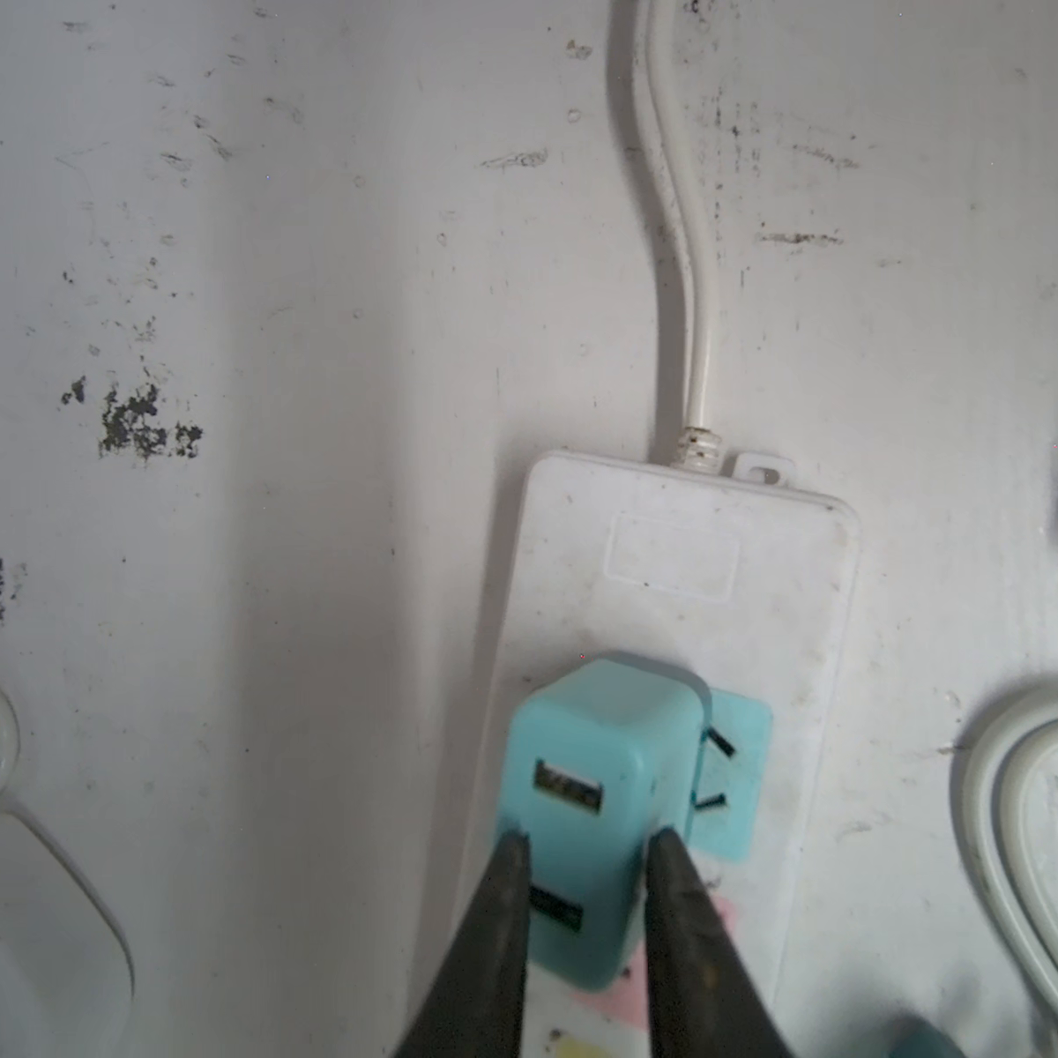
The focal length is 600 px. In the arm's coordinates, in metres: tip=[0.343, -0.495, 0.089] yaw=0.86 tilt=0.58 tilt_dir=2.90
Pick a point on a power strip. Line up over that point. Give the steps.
Power strip: at (679, 569)
Going straight down, the gripper lands at: (583, 859)
Gap right in the picture ≈ 0.010 m
Gap up in the picture ≈ 0.042 m
Picture right, in the arm's axes = (cos(yaw), sin(yaw)) = (cos(0.86), sin(0.86)) = (0.652, 0.758)
Picture up, in the arm's axes = (-sin(yaw), cos(yaw)) = (-0.758, 0.652)
Move = gap right × picture right + gap up × picture up = 0.010 × (0.652, 0.758) + 0.042 × (-0.758, 0.652) = (-0.025, 0.035) m
Goal = tip + move = (0.343, -0.495) + (-0.025, 0.035) = (0.318, -0.460) m
Distance to move = √((-0.025)² + 0.035²) = 0.043 m
Lined up to begin with (within 0.02 m)? 0.043 ≥ 0.02, so no
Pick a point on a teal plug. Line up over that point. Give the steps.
Teal plug: at (601, 732)
Going straight down, the gripper lands at: (583, 859)
Gap right in the picture ≈ 0.004 m
Gap up in the picture ≈ 0.019 m
Picture right, in the arm's axes = (cos(yaw), sin(yaw)) = (cos(0.86), sin(0.86)) = (0.652, 0.758)
Picture up, in the arm's axes = (-sin(yaw), cos(yaw)) = (-0.758, 0.652)
Move = gap right × picture right + gap up × picture up = 0.004 × (0.652, 0.758) + 0.019 × (-0.758, 0.652) = (-0.012, 0.015) m
Goal = tip + move = (0.343, -0.495) + (-0.012, 0.015) = (0.331, -0.480) m
Distance to move = √((-0.012)² + 0.015²) = 0.019 m
Lined up to begin with (within 0.02 m)? 0.019 < 0.02, so yes
